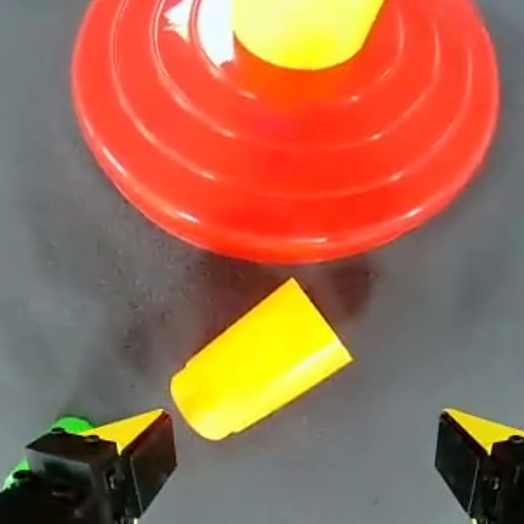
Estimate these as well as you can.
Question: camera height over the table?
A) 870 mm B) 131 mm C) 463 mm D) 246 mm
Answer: B

